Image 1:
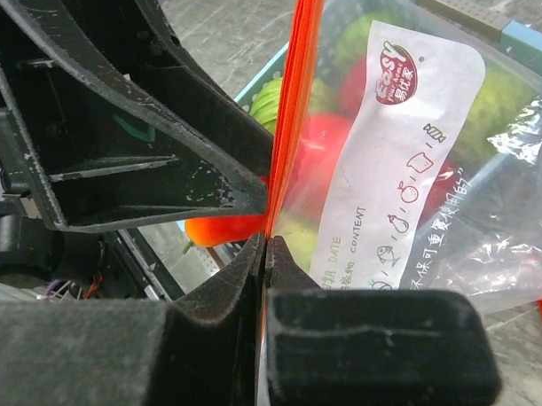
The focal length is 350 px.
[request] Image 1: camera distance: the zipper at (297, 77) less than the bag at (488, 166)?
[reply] Yep.
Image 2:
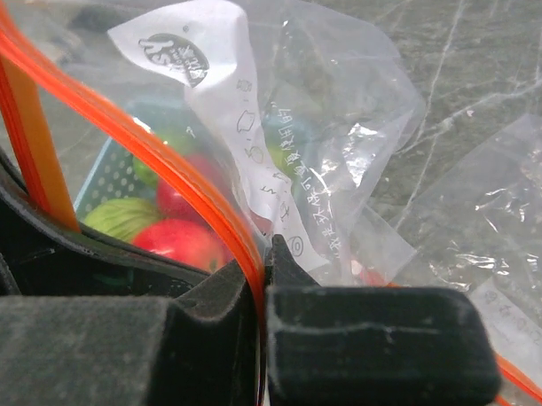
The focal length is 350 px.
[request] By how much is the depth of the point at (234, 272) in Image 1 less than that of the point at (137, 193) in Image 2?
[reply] 0.321 m.
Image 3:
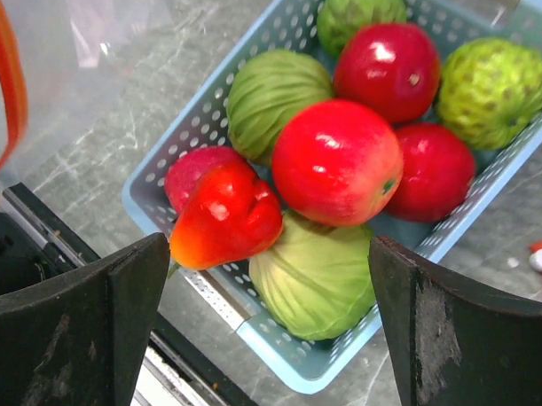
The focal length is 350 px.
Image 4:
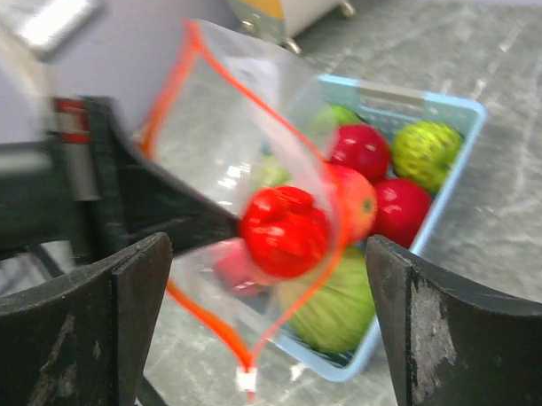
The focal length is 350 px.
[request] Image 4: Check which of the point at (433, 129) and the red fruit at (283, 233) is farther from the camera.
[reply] The point at (433, 129).
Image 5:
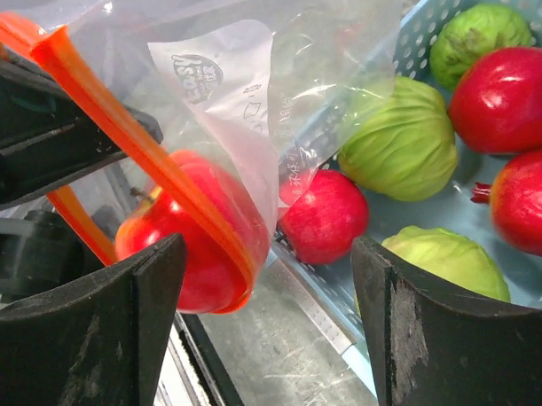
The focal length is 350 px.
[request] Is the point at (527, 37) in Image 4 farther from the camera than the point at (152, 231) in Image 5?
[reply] Yep.
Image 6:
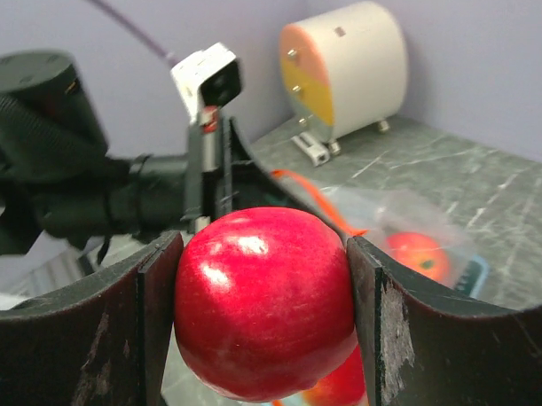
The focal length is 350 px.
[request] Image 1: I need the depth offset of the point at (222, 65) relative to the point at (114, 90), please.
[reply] 0.358 m.
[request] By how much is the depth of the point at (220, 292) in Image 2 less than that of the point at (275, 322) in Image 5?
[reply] 0.249 m.
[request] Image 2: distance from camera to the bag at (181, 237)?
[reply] 0.274 m.
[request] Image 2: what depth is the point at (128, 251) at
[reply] 0.152 m.
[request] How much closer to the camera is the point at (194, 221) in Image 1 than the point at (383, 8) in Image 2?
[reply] 0.219 m.
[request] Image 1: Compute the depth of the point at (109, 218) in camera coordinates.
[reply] 0.140 m.
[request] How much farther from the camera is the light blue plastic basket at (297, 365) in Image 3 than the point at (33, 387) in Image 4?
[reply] 0.158 m.
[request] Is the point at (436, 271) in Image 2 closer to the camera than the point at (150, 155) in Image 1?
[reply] Nope.
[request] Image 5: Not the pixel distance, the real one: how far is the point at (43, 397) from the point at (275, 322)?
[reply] 0.282 m.
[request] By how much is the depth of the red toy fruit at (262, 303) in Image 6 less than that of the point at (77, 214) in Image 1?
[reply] 0.028 m.
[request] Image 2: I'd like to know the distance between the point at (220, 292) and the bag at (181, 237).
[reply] 0.198 m.
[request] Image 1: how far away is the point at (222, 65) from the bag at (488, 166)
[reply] 0.368 m.
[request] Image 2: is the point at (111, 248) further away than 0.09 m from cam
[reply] Yep.
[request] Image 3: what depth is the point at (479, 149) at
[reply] 0.259 m.
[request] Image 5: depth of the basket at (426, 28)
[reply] 0.288 m.
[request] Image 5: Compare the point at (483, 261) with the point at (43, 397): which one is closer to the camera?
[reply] The point at (43, 397).
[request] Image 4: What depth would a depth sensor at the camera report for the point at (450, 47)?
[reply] 0.497 m.
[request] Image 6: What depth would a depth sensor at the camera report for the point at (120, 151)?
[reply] 0.694 m.
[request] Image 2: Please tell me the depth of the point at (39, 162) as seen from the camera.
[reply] 0.121 m.
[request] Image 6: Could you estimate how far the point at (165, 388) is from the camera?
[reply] 0.477 m.
